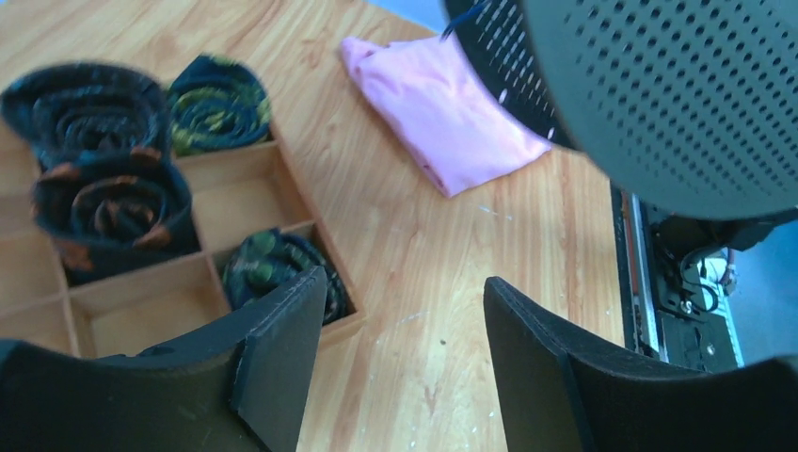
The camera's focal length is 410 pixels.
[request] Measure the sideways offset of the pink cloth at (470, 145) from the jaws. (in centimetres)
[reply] 6.7 cm to the right
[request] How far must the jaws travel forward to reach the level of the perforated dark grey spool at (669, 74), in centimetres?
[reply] 1.4 cm
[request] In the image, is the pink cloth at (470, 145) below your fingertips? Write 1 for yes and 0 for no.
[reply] 0
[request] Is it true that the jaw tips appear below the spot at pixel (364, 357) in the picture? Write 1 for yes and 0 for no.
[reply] 0
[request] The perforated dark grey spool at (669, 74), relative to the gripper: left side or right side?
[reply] right
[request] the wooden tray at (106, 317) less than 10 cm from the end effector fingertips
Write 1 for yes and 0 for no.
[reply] 0
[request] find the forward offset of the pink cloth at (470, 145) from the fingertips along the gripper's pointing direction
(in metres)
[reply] 0.285 m
